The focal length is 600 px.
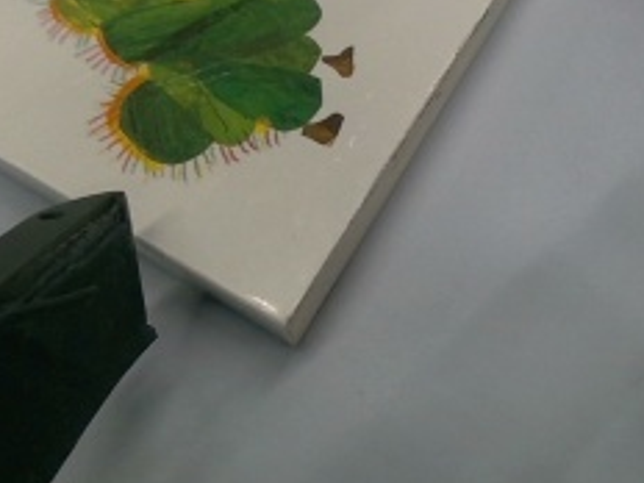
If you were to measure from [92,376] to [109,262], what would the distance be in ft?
0.05

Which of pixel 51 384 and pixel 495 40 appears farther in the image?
pixel 495 40

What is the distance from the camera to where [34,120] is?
4.31 inches

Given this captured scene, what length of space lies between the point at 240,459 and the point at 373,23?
8.1 cm

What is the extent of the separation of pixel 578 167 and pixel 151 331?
0.08 meters

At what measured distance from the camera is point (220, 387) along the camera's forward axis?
108 millimetres

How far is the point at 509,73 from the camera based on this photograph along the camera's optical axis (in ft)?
0.40

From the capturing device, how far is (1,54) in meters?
0.12

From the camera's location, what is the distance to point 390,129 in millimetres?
103

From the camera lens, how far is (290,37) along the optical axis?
11.1 centimetres

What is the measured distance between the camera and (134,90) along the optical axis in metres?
0.11

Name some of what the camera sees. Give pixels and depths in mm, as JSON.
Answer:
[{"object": "book", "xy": [231, 31], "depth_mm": 112}]

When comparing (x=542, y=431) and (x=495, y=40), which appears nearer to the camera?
(x=542, y=431)

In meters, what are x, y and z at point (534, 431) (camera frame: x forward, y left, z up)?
(0.100, -0.036, -0.032)

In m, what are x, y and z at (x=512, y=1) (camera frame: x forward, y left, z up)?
(0.129, -0.043, 0.054)

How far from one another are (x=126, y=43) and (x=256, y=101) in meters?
0.03

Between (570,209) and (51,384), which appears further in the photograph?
(570,209)

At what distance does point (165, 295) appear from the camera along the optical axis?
114mm
